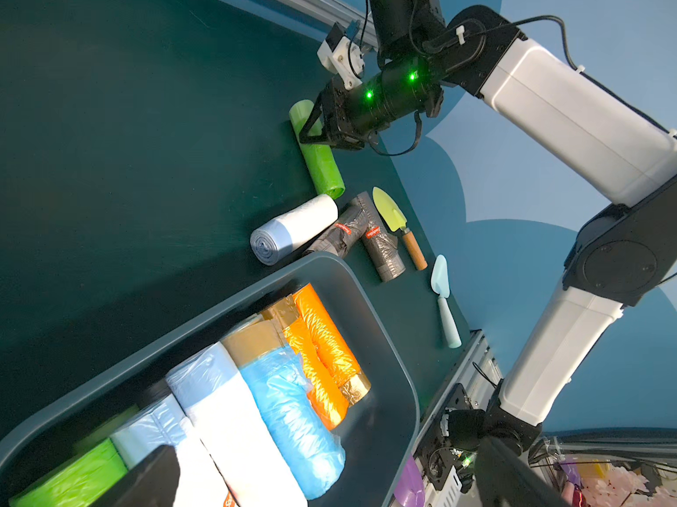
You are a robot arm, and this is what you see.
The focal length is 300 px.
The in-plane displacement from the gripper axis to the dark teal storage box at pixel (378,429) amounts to 7 centimetres right and 25 centimetres down.
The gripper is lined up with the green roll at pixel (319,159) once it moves 1 centimetre left and 4 centimetres up.
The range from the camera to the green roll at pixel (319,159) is 47 centimetres.
